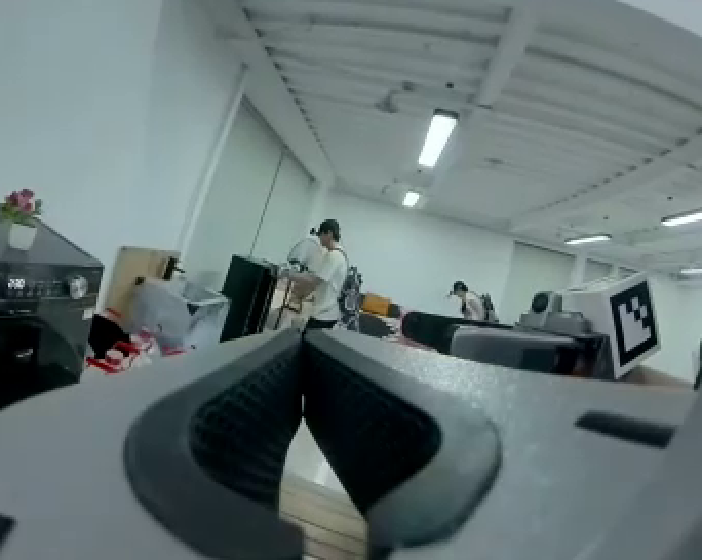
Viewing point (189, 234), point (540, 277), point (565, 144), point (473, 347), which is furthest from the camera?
point (540, 277)

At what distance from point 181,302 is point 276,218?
2.905 metres

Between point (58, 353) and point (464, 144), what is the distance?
362.1 cm

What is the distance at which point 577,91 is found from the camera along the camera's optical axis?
175.7 centimetres

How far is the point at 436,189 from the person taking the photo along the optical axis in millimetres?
4927

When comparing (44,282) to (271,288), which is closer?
(44,282)

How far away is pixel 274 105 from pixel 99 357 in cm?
288.8

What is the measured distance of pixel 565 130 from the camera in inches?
87.59

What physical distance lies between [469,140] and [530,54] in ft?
4.842

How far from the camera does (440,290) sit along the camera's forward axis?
615.1 centimetres

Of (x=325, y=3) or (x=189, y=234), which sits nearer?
(x=325, y=3)

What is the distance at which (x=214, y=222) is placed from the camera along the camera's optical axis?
111.10 inches

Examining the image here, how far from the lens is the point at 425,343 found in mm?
286

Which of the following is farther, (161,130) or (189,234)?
(189,234)

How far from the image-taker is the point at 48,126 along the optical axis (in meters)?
0.858

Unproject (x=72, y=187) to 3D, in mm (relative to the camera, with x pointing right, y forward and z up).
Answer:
(-1397, 1133, 376)

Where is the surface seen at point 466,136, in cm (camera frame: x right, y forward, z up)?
(118.1, 276.0, 132.8)

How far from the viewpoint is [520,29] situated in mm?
1233

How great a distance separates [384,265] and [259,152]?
138.64 inches

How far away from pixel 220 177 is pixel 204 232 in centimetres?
56.4

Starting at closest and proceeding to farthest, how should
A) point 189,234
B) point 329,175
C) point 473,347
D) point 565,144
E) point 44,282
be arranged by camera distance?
point 473,347 < point 44,282 < point 189,234 < point 565,144 < point 329,175

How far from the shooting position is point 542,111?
6.985 feet

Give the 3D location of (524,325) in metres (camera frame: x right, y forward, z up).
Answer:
(0.150, 0.270, -0.045)
